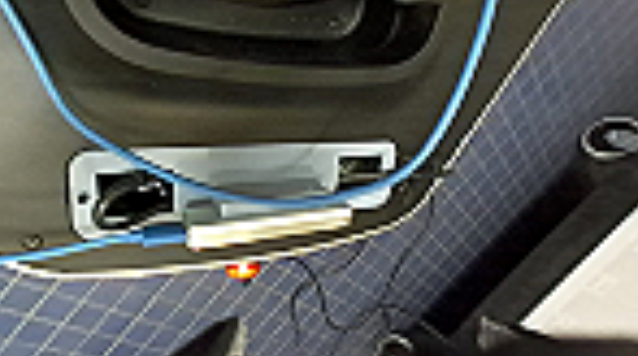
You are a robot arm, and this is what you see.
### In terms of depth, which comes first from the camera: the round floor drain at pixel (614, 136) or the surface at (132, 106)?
The surface at (132, 106).

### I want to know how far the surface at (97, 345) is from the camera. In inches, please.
Approx. 24.6 in.

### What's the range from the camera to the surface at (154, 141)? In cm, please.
Approx. 21.1 cm.

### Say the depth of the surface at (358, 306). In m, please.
Approx. 0.925 m.

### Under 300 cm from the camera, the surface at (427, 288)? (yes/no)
Yes.

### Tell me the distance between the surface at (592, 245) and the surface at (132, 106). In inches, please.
Approx. 38.6 in.

